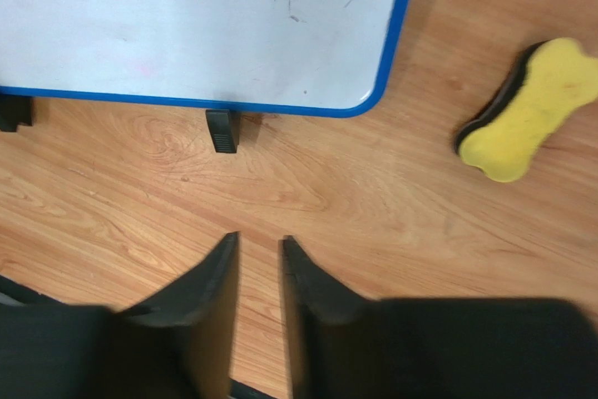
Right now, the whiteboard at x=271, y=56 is 9.1 cm from the gripper tips.
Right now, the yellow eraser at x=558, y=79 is 17.1 cm from the gripper tips.
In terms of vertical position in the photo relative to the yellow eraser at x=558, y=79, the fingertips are further down.
